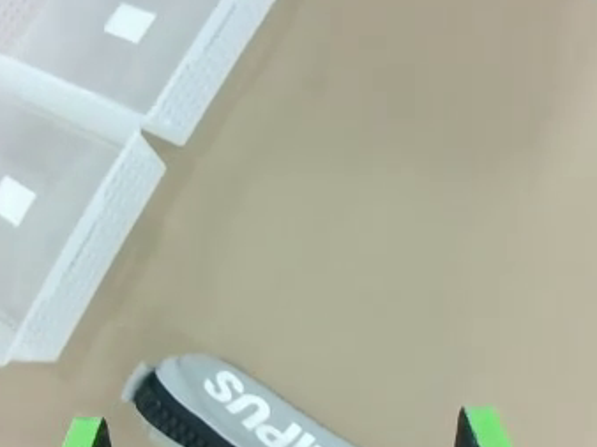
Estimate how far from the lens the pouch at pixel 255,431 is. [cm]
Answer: roughly 40 centimetres
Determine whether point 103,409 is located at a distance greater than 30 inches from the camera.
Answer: no
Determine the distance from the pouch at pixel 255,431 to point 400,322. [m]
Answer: roughly 0.13 metres
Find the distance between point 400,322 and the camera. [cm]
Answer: roughly 45 centimetres
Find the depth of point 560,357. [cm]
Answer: roughly 41 centimetres
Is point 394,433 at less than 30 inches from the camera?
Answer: yes
